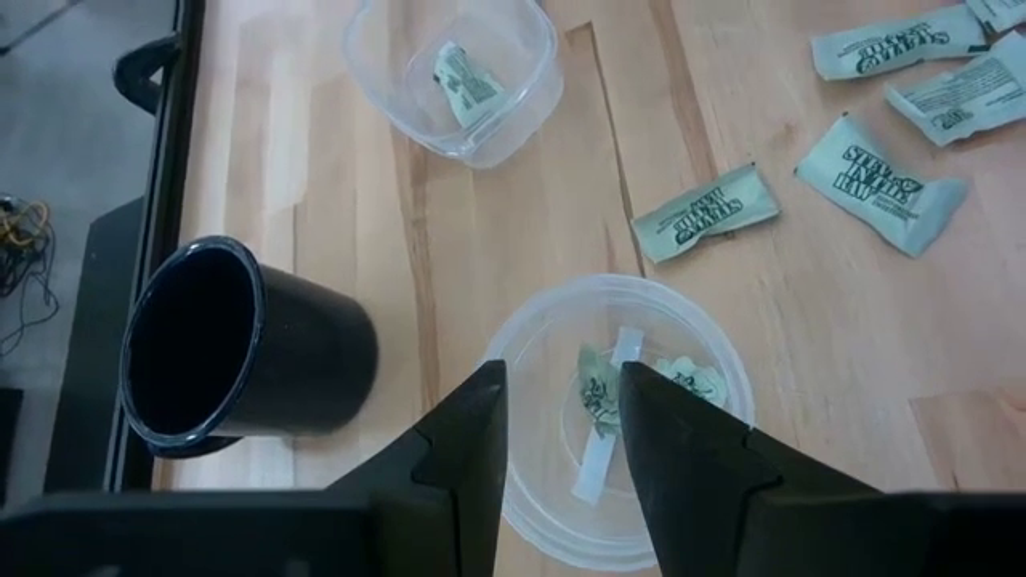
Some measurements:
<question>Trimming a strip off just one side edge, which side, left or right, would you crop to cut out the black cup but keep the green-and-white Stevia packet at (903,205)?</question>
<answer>left</answer>
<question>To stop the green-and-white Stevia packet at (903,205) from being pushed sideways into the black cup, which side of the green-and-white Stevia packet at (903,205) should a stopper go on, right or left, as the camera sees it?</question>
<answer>left</answer>
